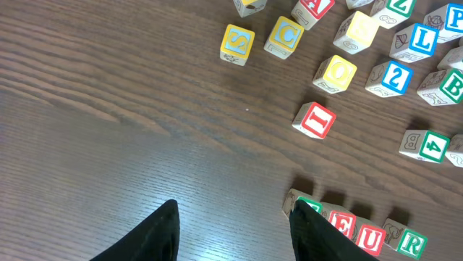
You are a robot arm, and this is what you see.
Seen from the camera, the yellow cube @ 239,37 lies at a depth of 24.2 centimetres.
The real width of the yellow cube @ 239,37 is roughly 3.0 centimetres.
